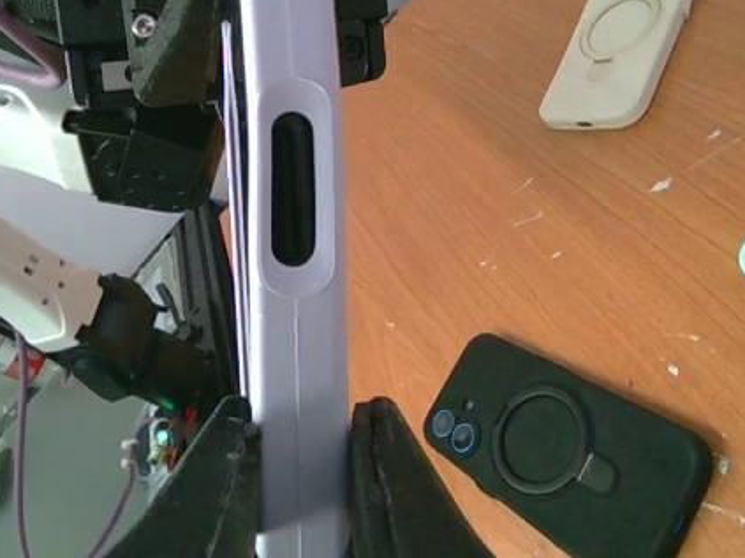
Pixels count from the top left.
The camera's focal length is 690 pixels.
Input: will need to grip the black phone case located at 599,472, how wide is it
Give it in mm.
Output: 72
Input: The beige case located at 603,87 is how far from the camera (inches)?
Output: 17.4
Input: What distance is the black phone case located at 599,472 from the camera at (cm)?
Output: 31.4
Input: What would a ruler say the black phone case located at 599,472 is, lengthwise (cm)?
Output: 14.6
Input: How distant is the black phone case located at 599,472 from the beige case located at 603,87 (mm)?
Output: 242
